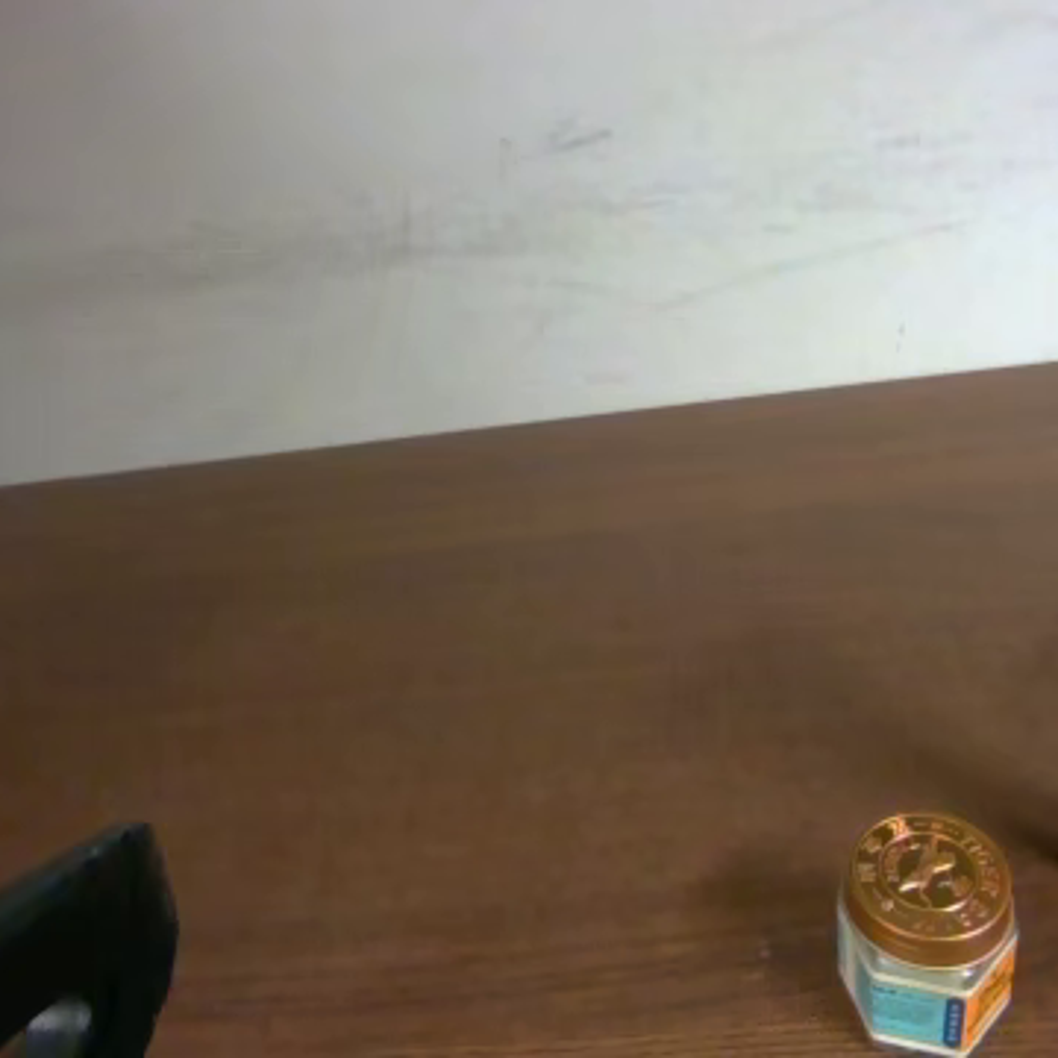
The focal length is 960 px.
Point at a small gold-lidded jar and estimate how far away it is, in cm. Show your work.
Pixel: (927, 909)
Edges: (839, 934), (1015, 934)
Apparent size = 1015 - 839 = 176 px
Actual size ≈ 4.1 cm
Depth = focal length * actual size / apparent size = 960 * 4.1 / 176 = 22.4 cm
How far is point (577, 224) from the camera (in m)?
0.584
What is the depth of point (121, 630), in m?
0.479
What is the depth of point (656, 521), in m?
0.504
